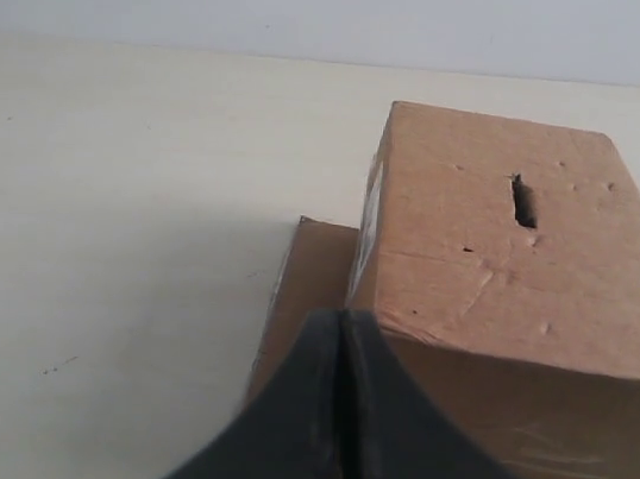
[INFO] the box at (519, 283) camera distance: 23.8 cm
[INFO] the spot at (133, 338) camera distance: 33.4 cm
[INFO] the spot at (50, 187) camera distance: 43.0 cm
